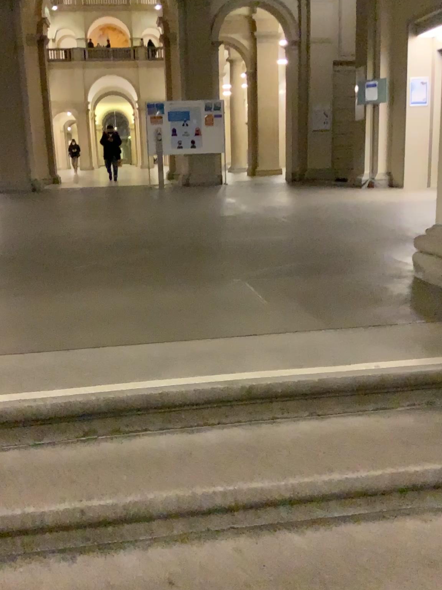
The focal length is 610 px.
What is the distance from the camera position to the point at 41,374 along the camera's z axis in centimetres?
189

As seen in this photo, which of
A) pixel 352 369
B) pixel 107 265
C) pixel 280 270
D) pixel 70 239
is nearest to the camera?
pixel 352 369

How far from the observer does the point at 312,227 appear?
4961 mm

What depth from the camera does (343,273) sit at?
332 cm

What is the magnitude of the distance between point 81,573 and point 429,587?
2.58 ft

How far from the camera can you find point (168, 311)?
261cm

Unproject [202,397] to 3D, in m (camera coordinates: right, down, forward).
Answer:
(-0.06, 0.31, 1.84)

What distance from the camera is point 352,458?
165cm

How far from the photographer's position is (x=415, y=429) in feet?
5.88

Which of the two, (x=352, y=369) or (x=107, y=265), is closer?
(x=352, y=369)

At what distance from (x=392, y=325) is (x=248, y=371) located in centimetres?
73

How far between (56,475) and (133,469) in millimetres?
198

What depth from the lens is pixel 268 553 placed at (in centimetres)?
149

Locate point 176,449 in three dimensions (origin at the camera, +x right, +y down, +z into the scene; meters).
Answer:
(-0.12, 0.43, 1.70)

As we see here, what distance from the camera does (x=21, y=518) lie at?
1.48 meters

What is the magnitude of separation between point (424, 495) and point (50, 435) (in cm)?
106

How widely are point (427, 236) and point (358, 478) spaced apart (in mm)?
1784

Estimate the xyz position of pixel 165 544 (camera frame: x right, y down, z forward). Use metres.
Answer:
(-0.14, 0.61, 1.51)

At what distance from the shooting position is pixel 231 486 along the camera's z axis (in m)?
1.53

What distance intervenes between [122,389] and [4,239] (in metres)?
3.37

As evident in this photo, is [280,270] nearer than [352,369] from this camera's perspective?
No

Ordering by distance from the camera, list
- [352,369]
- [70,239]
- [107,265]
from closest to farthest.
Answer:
[352,369]
[107,265]
[70,239]
